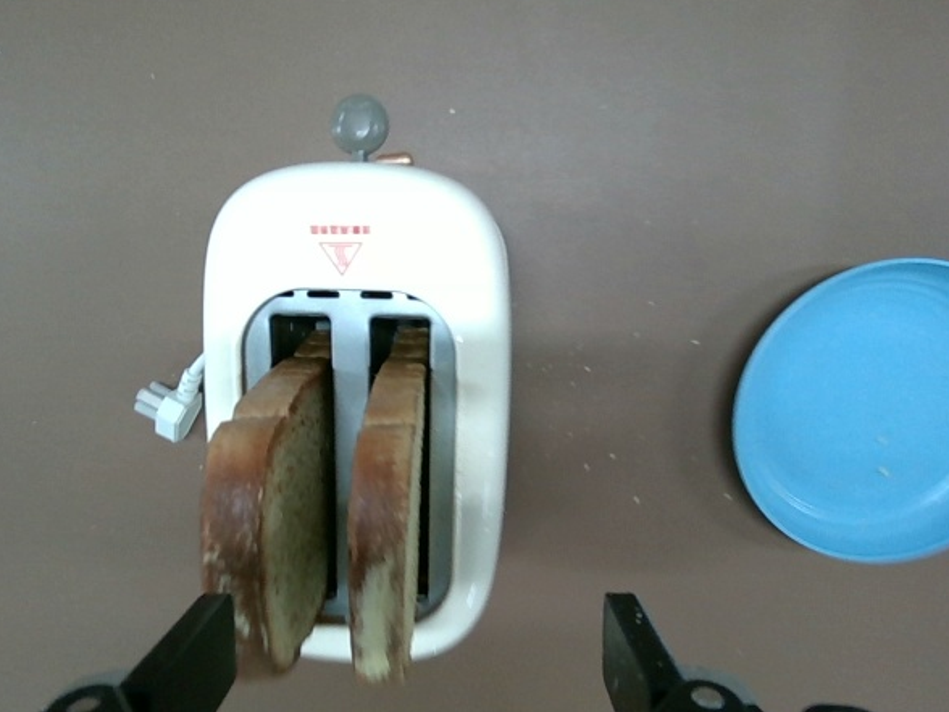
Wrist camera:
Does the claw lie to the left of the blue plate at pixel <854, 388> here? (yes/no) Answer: Yes
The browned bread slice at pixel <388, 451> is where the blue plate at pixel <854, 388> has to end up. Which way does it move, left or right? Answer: Left
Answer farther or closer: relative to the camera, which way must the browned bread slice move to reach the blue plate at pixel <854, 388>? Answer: Farther
